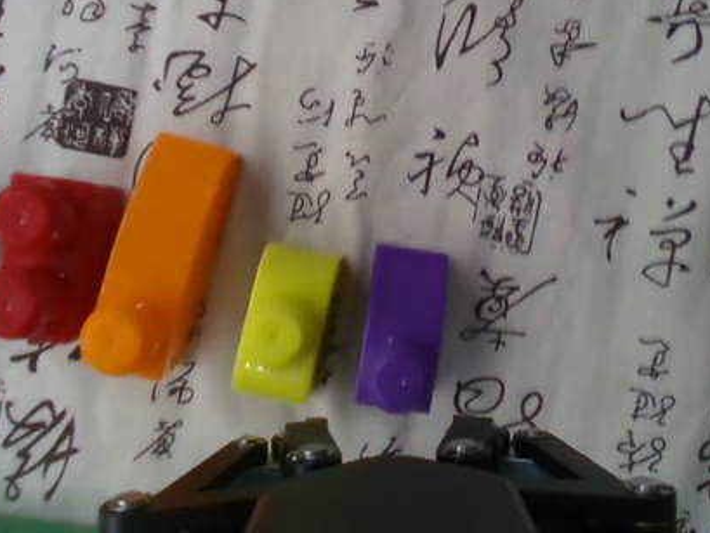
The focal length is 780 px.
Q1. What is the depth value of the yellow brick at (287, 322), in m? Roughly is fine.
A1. 0.29

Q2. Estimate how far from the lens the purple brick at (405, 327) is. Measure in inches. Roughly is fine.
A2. 12

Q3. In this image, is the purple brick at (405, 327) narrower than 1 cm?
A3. no

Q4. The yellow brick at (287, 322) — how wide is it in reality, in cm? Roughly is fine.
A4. 3

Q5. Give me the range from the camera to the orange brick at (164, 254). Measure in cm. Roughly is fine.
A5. 30

